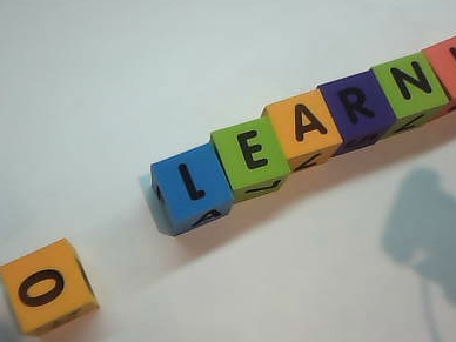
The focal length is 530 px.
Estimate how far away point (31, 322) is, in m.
0.36
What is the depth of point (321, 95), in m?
0.44
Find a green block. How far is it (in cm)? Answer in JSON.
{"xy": [249, 151], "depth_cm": 41.6}
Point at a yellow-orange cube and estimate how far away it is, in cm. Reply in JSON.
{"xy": [46, 282], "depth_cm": 37.3}
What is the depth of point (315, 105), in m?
0.43
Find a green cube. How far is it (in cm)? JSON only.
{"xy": [409, 80], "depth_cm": 44.7}
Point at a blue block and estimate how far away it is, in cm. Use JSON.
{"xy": [189, 182], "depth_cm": 40.4}
